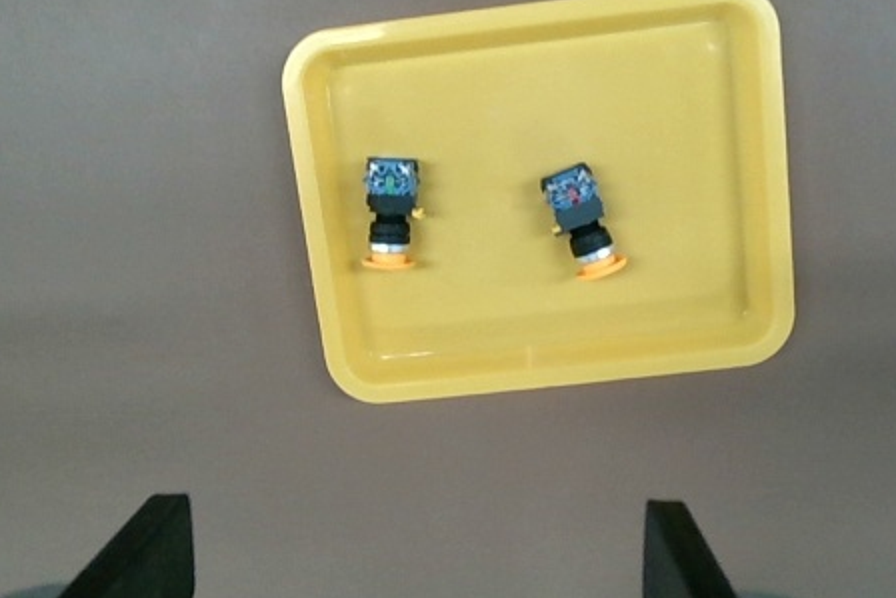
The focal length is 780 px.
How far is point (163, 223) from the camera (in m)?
0.572
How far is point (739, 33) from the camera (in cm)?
52.6
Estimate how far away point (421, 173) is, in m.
0.560
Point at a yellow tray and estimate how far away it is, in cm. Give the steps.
Position in the image: (649, 85)
Edges: (304, 221), (787, 166)
Apparent span = √((787 − 304)² + (221 − 166)²) = 486 px
Physical span ≈ 33.6 cm
Depth = focal length × physical span / apparent span = 780 × 33.6 / 486 = 53.9 cm
